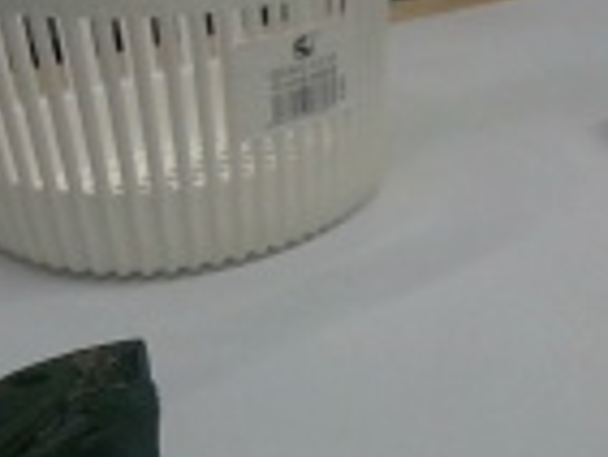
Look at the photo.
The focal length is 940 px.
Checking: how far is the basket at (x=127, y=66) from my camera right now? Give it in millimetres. That's 283 millimetres.
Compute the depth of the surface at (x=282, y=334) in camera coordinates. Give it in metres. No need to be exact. Around 0.29 metres.
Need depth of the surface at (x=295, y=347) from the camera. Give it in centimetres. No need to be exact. Around 28 centimetres.
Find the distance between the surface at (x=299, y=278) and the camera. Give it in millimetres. Estimated at 317 millimetres.
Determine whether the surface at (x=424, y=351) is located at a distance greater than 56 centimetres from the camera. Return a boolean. false
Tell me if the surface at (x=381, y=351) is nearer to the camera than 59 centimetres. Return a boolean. true
